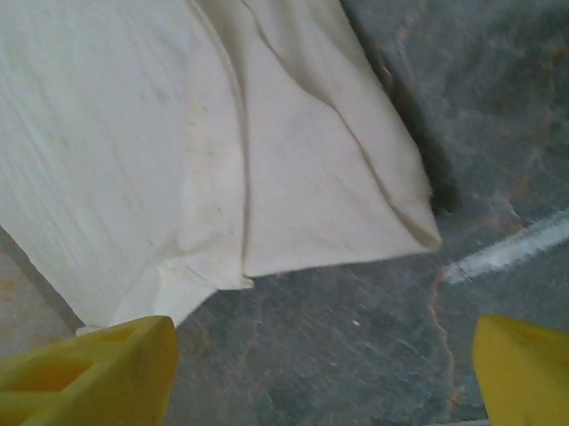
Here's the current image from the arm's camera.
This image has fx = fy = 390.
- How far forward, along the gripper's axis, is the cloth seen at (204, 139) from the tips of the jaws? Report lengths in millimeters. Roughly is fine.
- Approx. 128 mm.
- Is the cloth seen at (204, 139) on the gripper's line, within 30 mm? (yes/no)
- No.
